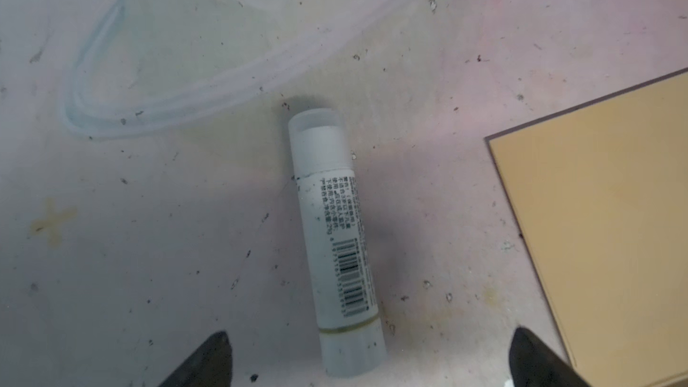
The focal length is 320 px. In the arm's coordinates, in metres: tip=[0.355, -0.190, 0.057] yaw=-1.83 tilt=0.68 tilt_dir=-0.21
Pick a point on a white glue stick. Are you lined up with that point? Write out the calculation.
White glue stick: pixel (353, 351)
Spot straight below the gripper: (368, 320)
Error right in the image ≈ -0.005 m
Error up in the image ≈ -0.010 m
Image right, in the arm's axes = (cos(yaw), sin(yaw)) = (cos(-1.83), sin(-1.83)) = (-0.256, -0.967)
Image up, in the arm's axes = (-sin(yaw), cos(yaw)) = (0.967, -0.256)
Move = error right × image right + error up × image up = -0.005 × (-0.256, -0.967) + (-0.010) × (0.967, -0.256) = (-0.008, 0.007) m
Target = tip + move = (0.355, -0.190) + (-0.008, 0.007) = (0.347, -0.183) m
Length of the move = √((-0.008)² + 0.007²) = 0.011 m
Lined up (within 0.02 m)? 0.011 < 0.02, so yes
